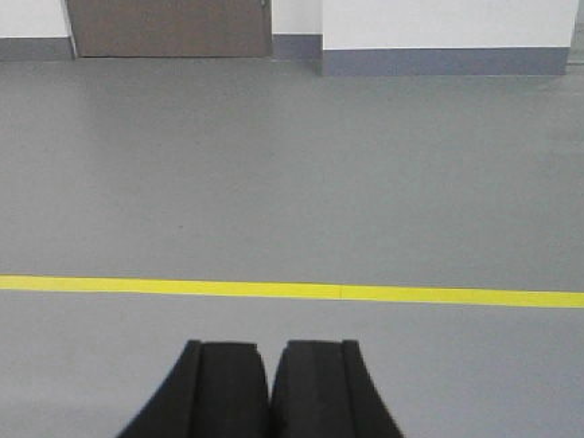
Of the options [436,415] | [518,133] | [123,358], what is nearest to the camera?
[436,415]

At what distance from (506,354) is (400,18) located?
1.626 meters

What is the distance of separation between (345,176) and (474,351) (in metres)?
0.784

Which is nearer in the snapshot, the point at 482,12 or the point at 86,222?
the point at 86,222

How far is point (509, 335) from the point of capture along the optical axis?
1399 millimetres

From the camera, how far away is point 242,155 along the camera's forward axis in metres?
2.160

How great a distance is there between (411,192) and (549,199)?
37.1cm

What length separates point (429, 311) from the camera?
4.825 ft

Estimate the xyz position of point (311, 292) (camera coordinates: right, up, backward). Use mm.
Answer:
(45, -170, -1543)

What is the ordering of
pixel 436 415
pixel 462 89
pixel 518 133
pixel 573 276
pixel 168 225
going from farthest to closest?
pixel 462 89 > pixel 518 133 > pixel 168 225 > pixel 573 276 > pixel 436 415

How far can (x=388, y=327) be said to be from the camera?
143.1cm

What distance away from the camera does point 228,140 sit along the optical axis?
2.255 meters

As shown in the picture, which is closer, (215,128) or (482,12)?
(215,128)

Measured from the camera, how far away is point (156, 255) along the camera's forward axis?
1693 millimetres

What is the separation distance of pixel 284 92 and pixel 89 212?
1.027 m

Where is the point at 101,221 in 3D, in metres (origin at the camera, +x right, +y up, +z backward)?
(-0.532, -0.006, -1.847)

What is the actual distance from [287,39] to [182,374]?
288.9cm

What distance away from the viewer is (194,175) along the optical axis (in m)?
2.054

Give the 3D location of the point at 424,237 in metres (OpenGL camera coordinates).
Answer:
(0.340, -0.047, -1.720)

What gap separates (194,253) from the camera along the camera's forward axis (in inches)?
66.87

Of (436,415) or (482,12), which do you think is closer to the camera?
(436,415)

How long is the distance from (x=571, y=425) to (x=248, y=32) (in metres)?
2.190

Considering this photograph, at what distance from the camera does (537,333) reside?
1400 millimetres
